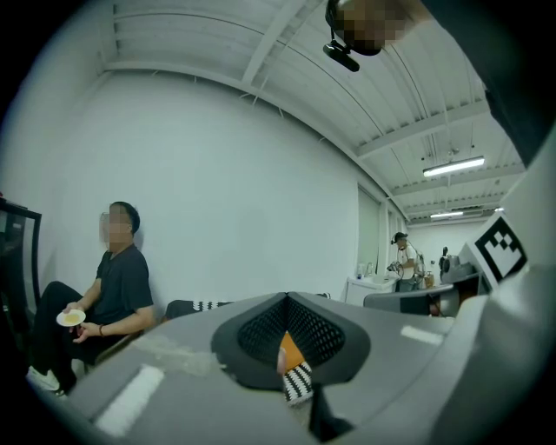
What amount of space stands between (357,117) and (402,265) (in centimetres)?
230.3

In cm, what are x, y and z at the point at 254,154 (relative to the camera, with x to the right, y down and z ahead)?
(-28.1, -66.9, 110.3)

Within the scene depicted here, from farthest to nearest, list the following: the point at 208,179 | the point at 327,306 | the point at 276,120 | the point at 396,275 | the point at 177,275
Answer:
the point at 396,275 → the point at 276,120 → the point at 208,179 → the point at 177,275 → the point at 327,306

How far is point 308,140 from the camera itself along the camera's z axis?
4.990 ft

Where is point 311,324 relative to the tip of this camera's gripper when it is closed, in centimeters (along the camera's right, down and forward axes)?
(0.9, 1.1, -3.4)

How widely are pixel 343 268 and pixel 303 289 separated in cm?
68.4

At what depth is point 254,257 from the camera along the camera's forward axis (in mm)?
1010

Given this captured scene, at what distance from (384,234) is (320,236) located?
244.9cm

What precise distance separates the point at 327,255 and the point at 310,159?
1149mm

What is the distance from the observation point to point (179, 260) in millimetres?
726

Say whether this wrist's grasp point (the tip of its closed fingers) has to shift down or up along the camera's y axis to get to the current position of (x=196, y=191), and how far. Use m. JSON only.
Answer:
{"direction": "up", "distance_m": 0.309}

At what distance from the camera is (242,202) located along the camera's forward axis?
1.007 metres

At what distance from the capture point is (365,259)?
2355 millimetres

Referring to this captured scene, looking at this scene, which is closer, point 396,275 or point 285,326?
point 285,326

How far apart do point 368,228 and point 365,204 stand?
1.664 ft

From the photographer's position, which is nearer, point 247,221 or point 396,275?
point 247,221

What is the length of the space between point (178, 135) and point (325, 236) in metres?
1.704

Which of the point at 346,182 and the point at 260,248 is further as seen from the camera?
the point at 346,182

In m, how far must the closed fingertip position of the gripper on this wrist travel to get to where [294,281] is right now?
1.158

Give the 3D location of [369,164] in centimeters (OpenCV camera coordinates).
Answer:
(162.5, -121.4, 217.1)

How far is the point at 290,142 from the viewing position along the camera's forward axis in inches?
52.99

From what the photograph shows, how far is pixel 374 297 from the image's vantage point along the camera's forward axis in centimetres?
13.4

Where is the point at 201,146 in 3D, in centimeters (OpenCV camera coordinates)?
(-67.6, -64.7, 85.5)

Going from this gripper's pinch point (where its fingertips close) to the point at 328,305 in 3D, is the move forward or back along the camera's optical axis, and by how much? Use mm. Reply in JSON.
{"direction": "back", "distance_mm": 27}

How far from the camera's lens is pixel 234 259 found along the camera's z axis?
3.036ft

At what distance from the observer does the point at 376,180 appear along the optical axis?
2375 millimetres

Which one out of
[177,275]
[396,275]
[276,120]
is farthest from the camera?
[396,275]
